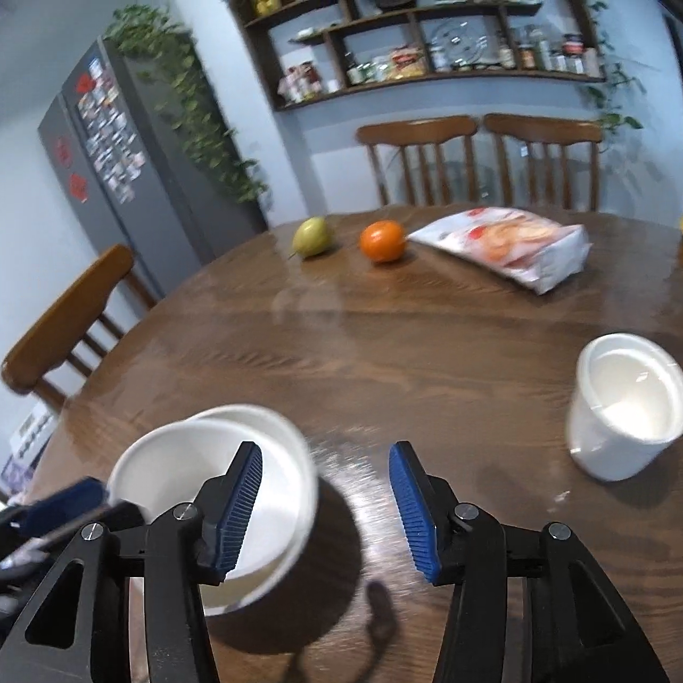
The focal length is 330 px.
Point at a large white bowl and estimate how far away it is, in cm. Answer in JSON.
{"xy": [162, 471], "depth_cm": 19.1}
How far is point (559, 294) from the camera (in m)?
0.276
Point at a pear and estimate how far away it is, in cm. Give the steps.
Location: (313, 239)
Edges: (292, 243), (331, 230)
Apparent size = sqrt((331 - 292)^2 + (243 - 230)^2) = 41 px
Physical size: about 6.0 cm
Distance from the camera = focal length * physical size / apparent size = 330 * 6.0 / 41 = 48.3 cm
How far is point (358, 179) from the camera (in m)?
1.266
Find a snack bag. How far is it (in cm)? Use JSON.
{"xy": [523, 246], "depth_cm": 26.5}
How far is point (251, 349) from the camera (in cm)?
35.8
